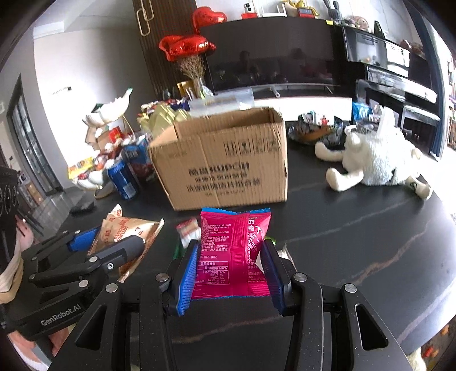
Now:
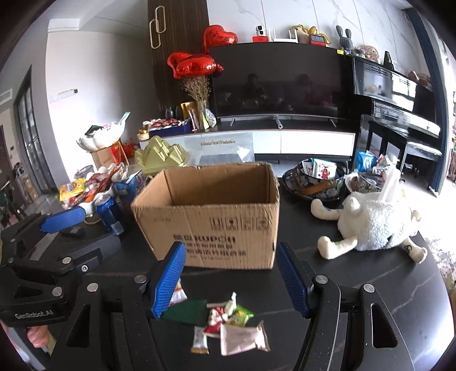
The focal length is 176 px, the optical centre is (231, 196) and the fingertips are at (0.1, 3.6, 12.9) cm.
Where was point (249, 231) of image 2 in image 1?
[261, 153]
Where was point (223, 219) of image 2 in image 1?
[237, 142]
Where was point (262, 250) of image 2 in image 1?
[275, 176]
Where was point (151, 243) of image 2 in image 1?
[166, 187]
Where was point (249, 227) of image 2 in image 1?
[261, 149]
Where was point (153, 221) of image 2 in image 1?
[169, 158]
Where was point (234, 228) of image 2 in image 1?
[247, 152]
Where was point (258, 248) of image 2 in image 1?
[271, 174]
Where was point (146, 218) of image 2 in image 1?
[162, 157]
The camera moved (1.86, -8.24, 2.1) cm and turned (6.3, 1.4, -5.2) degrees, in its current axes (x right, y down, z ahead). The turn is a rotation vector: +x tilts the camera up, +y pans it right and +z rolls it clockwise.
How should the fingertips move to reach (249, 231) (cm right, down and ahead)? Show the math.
Match in image 1: (261, 153)
Lens distortion: small
Without the rotation = (261, 153) rotated by (-6.3, -1.4, 5.2) degrees = (259, 176)
Disparity in y = 176 - 231 = -55 px
Pixels from centre = 176 - 196 = -20 px
Depth = (focal length * move down - pixels from centre * move ahead) / disparity = (176 * (-8.24) - (-20) * 2.1) / (-55) = (-1450.24 - (-42)) / (-55) = -1408.24 / (-55) = 25.6 cm
Right of the camera = (x - centre x) * depth / focal length = (249 - 231) * 25.6 / 176 = 2.6 cm
Down from the camera = (y - centre y) * depth / focal length = (231 - 196) * 25.6 / 176 = 5.1 cm
Offset = (right, down, depth) - fingertips = (2.6, 5.1, 25.6) - (0.1, 3.6, 12.9) = (2.5, 1.5, 12.7) cm
Between the fingers? no
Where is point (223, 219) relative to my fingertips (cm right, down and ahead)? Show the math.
Match in image 1: (237, 142)
Lens distortion: small
Without the rotation = (237, 142) rotated by (-6.3, -1.4, 5.2) degrees = (236, 163)
Disparity in y = 163 - 219 = -56 px
Pixels from centre = 163 - 196 = -33 px
Depth = (focal length * move down - pixels from centre * move ahead) / disparity = (176 * (-8.24) - (-33) * 2.1) / (-56) = (-1450.24 - (-69.3)) / (-56) = -1380.94 / (-56) = 24.7 cm
Right of the camera = (x - centre x) * depth / focal length = (223 - 231) * 24.7 / 176 = -1.1 cm
Down from the camera = (y - centre y) * depth / focal length = (219 - 196) * 24.7 / 176 = 3.2 cm
Offset = (right, down, depth) - fingertips = (-1.1, 3.2, 24.7) - (0.1, 3.6, 12.9) = (-1.2, -0.4, 11.8) cm
Between the fingers? no
